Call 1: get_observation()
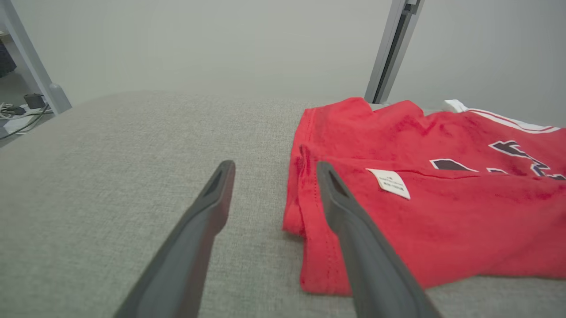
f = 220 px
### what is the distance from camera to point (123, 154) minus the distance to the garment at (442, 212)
Around 2.4 inches, I think.

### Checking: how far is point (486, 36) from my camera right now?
20.6 inches or so.

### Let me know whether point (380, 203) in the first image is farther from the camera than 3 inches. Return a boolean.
true

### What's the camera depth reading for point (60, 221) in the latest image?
6.0 inches or so.

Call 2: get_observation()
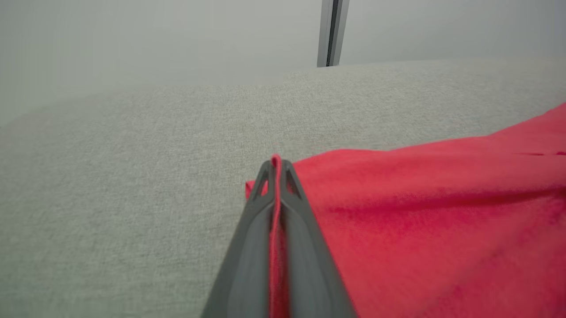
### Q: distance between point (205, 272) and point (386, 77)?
I'd say 11.6 inches.

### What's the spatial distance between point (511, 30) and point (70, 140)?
Approximately 42.6 inches.

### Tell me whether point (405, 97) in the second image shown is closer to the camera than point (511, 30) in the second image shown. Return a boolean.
true

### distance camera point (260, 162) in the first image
Its depth is about 8.2 inches.

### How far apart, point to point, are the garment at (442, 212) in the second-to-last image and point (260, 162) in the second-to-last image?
6.0 inches or so.

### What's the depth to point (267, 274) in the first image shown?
Roughly 5.1 inches.

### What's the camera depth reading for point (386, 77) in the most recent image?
The depth is 11.2 inches.

